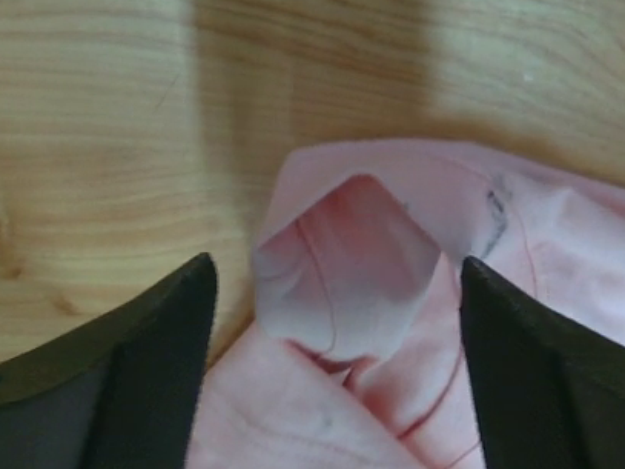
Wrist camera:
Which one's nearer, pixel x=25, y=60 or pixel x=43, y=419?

pixel x=43, y=419

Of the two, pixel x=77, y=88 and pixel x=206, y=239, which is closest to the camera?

pixel x=77, y=88

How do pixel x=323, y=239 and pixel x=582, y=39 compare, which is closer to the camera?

pixel x=582, y=39

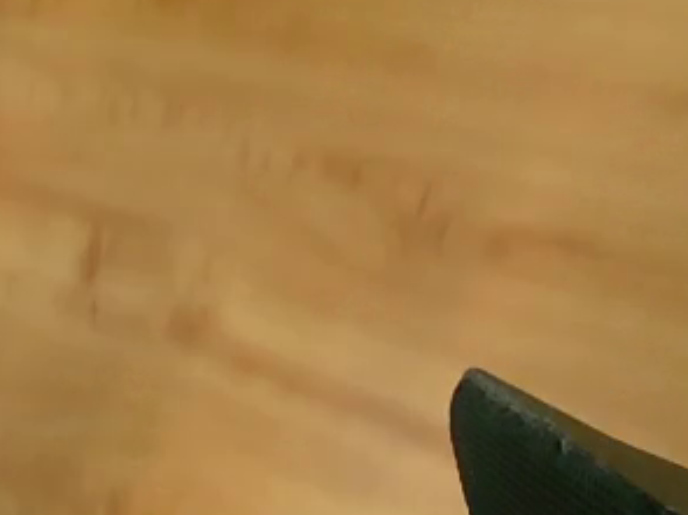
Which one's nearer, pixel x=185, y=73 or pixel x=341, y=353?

pixel x=341, y=353

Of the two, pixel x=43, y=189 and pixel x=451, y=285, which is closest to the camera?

pixel x=451, y=285

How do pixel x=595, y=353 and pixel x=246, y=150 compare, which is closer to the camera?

pixel x=595, y=353

